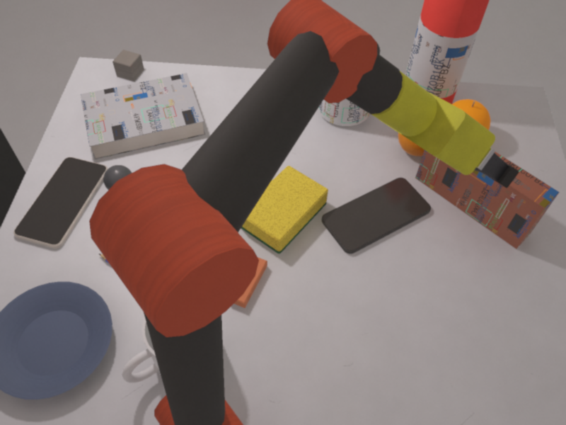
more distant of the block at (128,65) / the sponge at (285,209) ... The block.
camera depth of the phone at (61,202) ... 0.779 m.
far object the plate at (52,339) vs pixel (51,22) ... Pixel (51,22).
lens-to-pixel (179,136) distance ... 0.860 m.
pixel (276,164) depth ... 0.295 m.
